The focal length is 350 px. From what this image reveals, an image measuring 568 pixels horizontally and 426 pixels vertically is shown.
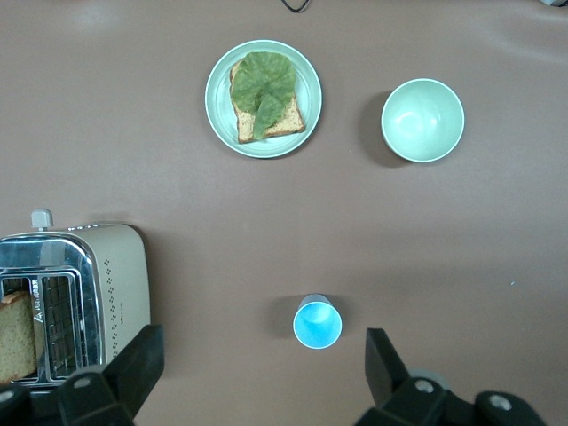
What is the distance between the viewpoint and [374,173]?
61.6 cm

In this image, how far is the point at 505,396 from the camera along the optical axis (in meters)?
0.098

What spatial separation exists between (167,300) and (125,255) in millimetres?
134

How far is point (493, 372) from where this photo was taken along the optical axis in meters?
0.634

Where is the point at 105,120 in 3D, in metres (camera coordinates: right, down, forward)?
(-0.326, -0.173, 0.613)

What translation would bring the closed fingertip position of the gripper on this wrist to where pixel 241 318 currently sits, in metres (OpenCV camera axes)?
(-0.072, 0.124, 0.467)

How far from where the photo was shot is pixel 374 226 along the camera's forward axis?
2.038 ft

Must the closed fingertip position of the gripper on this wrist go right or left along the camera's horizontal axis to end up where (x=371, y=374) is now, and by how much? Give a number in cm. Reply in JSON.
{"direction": "right", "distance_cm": 4.5}

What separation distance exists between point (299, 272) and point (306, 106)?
0.967 ft

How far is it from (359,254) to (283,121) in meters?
0.272

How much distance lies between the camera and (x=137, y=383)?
12.6 centimetres

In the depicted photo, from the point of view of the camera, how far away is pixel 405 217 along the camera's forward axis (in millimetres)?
620

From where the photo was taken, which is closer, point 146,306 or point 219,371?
point 146,306

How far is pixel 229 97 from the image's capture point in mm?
598

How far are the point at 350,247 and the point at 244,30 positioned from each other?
0.429 metres

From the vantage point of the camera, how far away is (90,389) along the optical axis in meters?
0.104

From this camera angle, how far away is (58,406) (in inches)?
3.87

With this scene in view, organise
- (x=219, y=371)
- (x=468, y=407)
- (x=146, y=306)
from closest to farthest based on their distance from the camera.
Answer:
(x=468, y=407) < (x=146, y=306) < (x=219, y=371)

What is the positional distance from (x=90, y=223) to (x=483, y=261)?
71.9 centimetres

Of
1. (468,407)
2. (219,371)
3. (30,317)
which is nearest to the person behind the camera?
(468,407)

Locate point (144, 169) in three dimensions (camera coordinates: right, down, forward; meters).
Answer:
(-0.257, -0.084, 0.617)

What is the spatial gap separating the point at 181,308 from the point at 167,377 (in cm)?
13.5

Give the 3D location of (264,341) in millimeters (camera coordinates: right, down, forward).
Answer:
(-40, 229, 633)

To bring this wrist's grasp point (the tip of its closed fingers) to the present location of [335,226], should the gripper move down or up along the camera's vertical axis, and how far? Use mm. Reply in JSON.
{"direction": "up", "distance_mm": 44}

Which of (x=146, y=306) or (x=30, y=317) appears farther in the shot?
(x=146, y=306)

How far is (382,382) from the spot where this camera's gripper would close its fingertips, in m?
0.060
